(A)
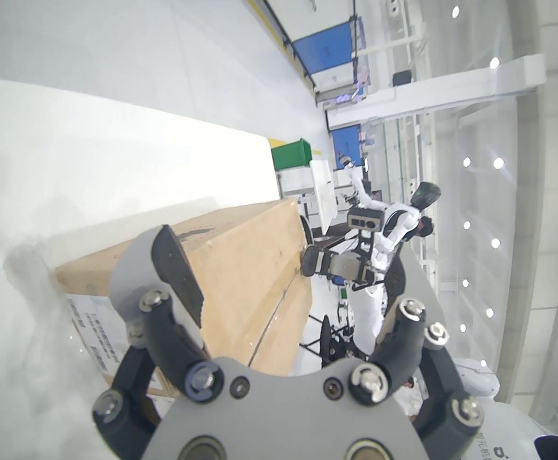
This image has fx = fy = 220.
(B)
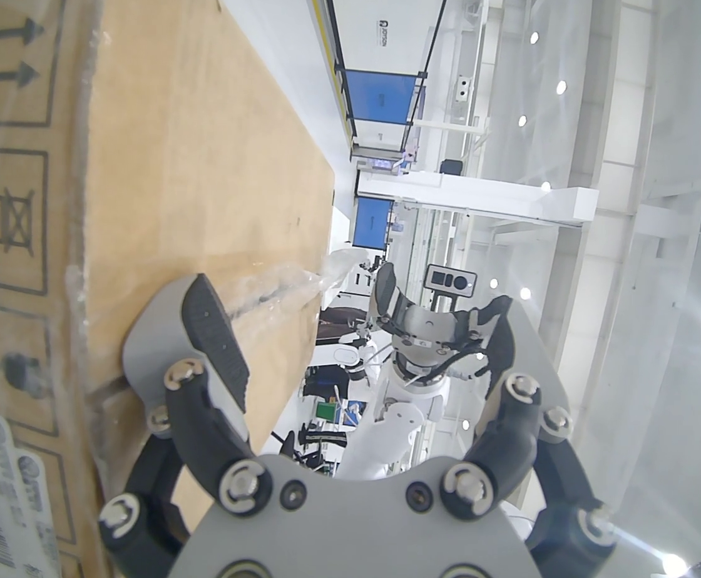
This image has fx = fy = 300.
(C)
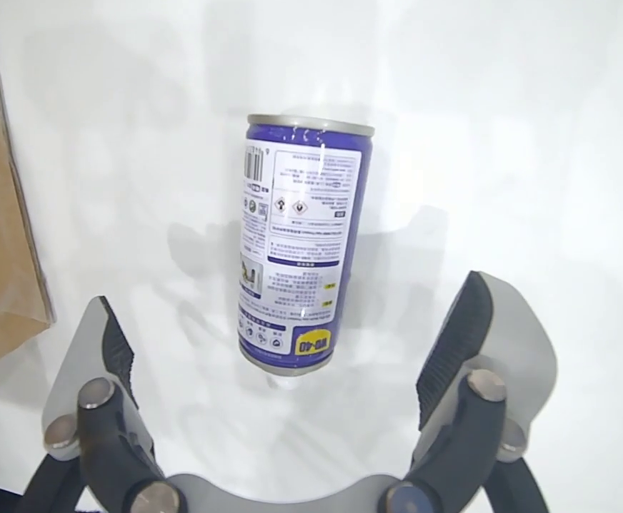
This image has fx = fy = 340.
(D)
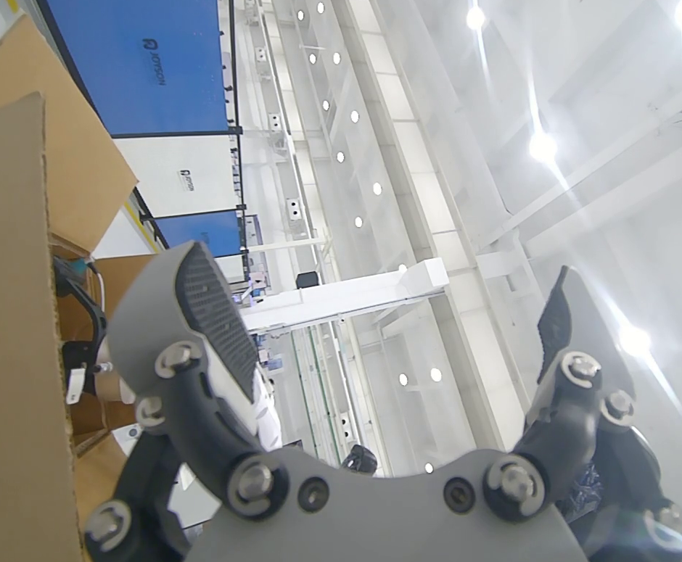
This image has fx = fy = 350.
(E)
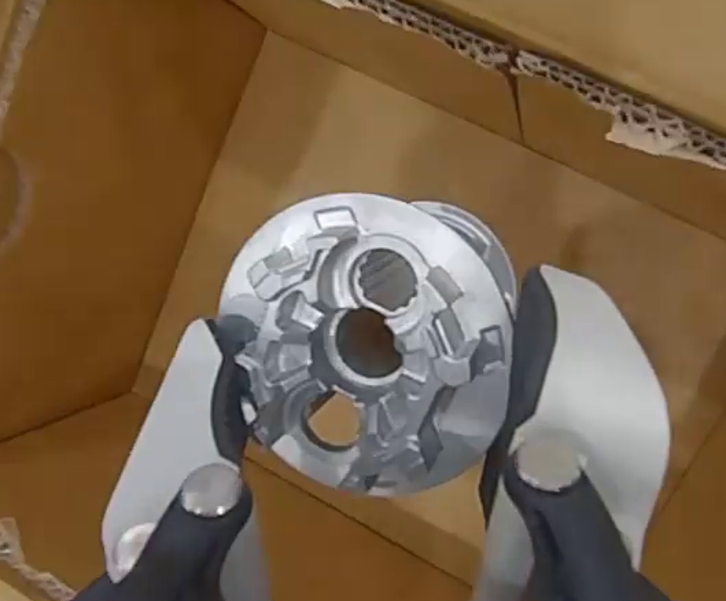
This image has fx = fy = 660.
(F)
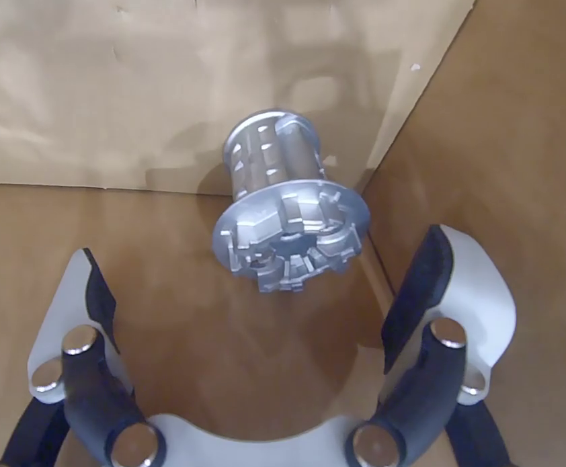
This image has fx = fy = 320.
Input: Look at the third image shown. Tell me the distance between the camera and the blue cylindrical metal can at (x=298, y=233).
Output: around 12.6 cm
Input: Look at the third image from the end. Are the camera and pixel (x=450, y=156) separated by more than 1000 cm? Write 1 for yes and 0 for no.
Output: 0
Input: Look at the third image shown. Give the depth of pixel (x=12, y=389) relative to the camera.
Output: around 23.5 cm
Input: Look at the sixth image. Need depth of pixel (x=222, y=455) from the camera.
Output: around 5.7 cm
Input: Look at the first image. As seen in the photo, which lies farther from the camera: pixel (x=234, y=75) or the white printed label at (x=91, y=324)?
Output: pixel (x=234, y=75)
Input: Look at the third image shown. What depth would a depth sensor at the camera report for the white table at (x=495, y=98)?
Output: around 13.9 cm
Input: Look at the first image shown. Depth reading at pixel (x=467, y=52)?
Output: around 398.4 cm
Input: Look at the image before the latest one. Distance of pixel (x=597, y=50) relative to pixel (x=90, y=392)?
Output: around 29.7 cm
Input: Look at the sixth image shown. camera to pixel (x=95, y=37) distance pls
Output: around 10.1 cm
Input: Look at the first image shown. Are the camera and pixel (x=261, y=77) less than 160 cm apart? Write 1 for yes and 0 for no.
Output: 0
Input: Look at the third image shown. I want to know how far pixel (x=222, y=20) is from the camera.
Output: around 14.2 cm
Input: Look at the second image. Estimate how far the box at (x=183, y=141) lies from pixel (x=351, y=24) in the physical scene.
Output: around 369.6 cm
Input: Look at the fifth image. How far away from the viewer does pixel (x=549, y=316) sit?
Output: around 10.4 cm
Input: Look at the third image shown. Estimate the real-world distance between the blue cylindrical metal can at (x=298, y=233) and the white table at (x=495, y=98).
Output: around 9.7 cm
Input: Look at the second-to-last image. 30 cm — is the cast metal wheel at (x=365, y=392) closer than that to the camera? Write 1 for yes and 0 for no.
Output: 1
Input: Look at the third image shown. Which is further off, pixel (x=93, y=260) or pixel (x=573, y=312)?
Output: pixel (x=93, y=260)
